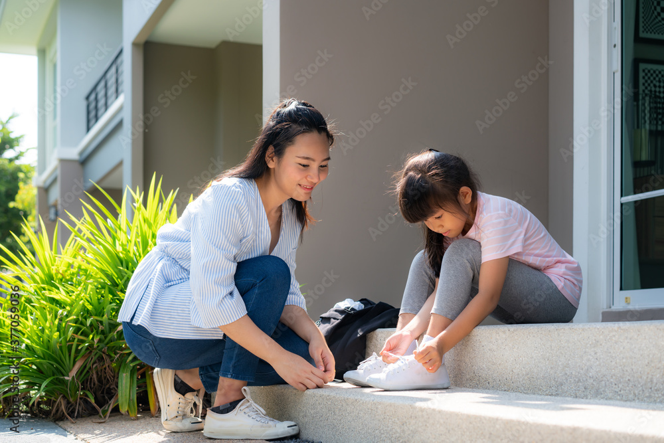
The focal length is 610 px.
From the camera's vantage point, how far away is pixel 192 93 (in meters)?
6.95

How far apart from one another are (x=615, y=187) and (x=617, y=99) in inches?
14.7

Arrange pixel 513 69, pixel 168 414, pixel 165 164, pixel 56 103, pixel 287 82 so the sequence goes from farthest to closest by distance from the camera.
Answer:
pixel 56 103 → pixel 165 164 → pixel 513 69 → pixel 287 82 → pixel 168 414

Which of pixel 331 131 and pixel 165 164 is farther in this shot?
pixel 165 164

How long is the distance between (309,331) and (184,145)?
519 centimetres

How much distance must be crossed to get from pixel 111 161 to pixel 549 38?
19.6 ft

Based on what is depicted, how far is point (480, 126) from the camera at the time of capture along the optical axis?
3.93 meters

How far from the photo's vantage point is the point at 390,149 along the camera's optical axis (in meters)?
3.67

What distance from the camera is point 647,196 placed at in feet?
8.46

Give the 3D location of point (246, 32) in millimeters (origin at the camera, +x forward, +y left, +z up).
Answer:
(6543, 928, 2042)

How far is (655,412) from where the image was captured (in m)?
1.19

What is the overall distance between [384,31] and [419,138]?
68 centimetres

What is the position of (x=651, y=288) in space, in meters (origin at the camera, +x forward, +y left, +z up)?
(2.56, -1.35, -0.28)

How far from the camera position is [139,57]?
6.57 meters

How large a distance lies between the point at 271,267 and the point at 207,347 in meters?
0.35

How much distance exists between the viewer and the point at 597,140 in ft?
8.39

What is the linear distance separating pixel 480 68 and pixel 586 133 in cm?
151

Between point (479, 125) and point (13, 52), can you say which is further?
point (13, 52)

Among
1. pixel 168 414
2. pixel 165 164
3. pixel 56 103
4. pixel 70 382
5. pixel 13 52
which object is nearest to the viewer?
pixel 168 414

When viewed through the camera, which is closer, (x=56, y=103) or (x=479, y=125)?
(x=479, y=125)

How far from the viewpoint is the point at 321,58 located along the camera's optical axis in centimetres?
353

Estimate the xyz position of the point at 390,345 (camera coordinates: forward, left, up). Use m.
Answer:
(2.00, -0.19, -0.41)

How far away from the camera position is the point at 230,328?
5.52 feet
